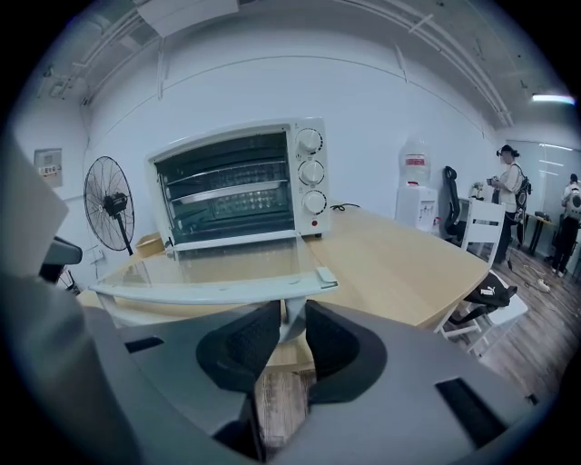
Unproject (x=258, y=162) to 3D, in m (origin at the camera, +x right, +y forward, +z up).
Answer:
(-0.074, 0.277, 0.154)

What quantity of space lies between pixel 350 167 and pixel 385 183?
1.367 feet

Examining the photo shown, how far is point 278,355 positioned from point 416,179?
1592 millimetres

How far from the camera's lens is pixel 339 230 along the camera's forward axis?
384 millimetres

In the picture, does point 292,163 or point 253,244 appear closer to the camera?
point 292,163

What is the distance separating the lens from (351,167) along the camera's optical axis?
1098 millimetres

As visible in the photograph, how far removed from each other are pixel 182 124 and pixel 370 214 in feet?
5.376

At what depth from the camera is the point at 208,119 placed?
87.5cm

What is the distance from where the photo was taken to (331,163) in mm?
1077

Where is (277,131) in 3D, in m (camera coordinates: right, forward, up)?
(-0.029, 0.236, 0.201)

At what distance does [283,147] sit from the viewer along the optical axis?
0.264 m

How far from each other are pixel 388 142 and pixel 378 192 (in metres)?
0.525

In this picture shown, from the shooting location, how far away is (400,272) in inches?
7.25

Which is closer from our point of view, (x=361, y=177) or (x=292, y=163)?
(x=292, y=163)

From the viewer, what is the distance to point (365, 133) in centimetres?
99.6

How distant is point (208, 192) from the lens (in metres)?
0.291

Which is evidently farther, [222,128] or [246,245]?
[246,245]

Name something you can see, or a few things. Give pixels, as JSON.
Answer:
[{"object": "door handle", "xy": [209, 291]}]
